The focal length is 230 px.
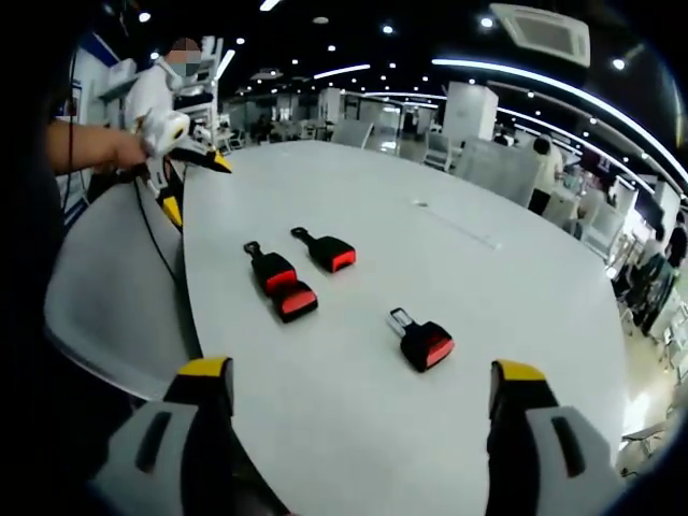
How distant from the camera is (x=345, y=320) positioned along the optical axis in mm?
274

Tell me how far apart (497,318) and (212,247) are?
20.04 inches

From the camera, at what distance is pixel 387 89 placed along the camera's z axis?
17.539 ft

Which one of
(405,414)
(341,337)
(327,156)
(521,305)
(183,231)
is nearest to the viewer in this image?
(405,414)

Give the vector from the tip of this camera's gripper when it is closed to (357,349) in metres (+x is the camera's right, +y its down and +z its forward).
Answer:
(0.002, 0.036, 0.115)

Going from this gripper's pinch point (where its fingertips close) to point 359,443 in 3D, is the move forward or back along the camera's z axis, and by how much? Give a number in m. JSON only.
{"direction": "forward", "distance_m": 0.030}

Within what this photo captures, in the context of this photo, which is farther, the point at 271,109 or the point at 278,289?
the point at 271,109

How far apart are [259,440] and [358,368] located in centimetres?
12.8

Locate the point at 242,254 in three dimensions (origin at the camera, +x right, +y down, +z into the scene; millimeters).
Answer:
(-193, -15, 369)

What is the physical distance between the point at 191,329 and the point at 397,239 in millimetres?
395

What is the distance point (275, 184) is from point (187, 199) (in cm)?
31.4

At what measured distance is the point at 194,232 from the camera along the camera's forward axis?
420 mm

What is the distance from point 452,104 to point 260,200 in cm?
548.2

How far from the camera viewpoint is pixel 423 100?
494.6 centimetres

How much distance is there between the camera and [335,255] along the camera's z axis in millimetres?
337

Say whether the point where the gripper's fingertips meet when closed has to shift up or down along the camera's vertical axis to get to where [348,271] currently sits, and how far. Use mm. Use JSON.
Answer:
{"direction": "up", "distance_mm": 48}

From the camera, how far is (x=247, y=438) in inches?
5.69

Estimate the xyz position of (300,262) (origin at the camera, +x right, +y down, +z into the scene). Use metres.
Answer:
(-0.083, 0.000, 0.361)

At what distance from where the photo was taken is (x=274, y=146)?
1.467 m

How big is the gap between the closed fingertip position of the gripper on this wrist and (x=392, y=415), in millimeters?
107

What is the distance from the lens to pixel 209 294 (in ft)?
0.932

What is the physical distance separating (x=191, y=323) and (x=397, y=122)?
6.146 meters

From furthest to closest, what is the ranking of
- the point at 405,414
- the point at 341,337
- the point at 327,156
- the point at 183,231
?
the point at 327,156
the point at 183,231
the point at 341,337
the point at 405,414

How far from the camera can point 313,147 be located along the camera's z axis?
4.549ft

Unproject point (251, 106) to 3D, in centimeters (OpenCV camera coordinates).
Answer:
(-297.0, -458.3, 504.8)

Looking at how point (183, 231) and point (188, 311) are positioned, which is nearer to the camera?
point (188, 311)

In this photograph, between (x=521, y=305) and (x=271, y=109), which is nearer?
(x=521, y=305)
